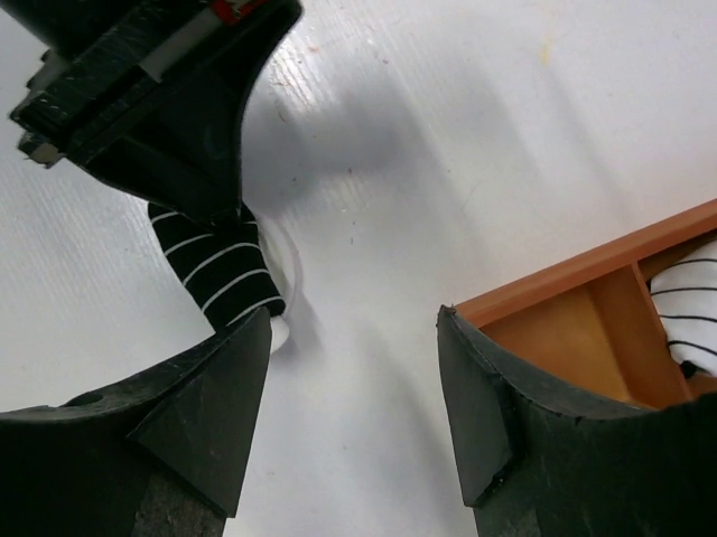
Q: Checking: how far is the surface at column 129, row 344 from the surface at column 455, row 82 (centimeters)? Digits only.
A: 23.5
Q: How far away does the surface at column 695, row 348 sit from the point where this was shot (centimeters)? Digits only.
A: 19.6
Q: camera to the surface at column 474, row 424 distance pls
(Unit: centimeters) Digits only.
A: 9.6
